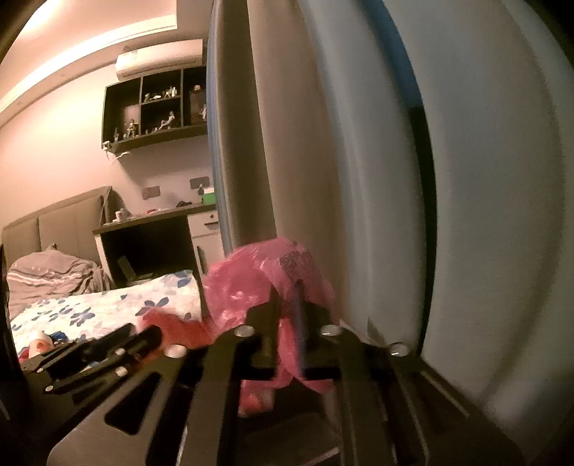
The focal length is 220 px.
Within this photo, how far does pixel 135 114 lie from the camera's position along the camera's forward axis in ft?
4.631

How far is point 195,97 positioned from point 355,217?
183.3 centimetres

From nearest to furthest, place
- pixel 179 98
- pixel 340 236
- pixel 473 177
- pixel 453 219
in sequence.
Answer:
pixel 473 177 → pixel 453 219 → pixel 340 236 → pixel 179 98

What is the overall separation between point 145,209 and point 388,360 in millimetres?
2102

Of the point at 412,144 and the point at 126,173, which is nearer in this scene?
the point at 412,144

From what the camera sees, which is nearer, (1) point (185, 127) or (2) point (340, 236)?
(2) point (340, 236)

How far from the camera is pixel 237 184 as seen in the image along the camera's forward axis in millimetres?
407

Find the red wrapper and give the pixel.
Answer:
(176, 328)

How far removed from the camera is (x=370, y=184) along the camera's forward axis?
0.202m

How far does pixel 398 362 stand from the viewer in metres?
0.062

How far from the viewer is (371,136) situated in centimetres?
18.4

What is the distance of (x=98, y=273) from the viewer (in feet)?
3.658

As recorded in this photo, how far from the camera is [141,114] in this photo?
1.298 meters

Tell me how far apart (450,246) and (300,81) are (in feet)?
0.936

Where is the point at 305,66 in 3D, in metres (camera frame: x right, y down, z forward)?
(0.029, -0.246, 0.255)

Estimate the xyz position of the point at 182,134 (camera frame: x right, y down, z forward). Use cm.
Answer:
(-87.2, -84.7, 158.5)

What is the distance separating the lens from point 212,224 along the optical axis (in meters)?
1.384

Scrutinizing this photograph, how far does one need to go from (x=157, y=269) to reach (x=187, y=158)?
0.995m
